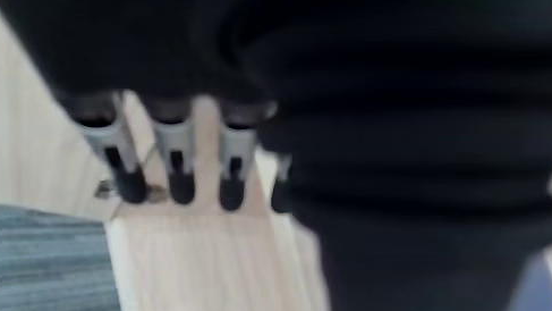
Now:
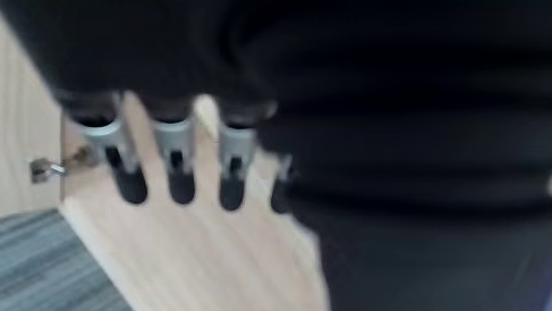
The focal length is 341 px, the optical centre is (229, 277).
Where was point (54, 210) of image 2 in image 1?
[100, 224]
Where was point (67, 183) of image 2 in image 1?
[124, 207]
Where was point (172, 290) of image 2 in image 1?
out of view
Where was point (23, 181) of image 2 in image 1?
[87, 191]
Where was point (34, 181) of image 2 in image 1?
[96, 195]
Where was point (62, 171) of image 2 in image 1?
hidden
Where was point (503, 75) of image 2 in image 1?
on the gripper
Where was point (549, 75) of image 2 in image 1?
on the gripper
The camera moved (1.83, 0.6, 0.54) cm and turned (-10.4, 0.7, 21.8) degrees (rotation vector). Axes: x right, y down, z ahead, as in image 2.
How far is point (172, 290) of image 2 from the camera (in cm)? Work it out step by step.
Same point in image 1: out of view, so can't triangulate
Depth by eye ≈ 59.7 cm
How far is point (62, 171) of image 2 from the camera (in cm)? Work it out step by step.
Same point in image 1: hidden, so can't triangulate
Depth by eye ≈ 47.5 cm
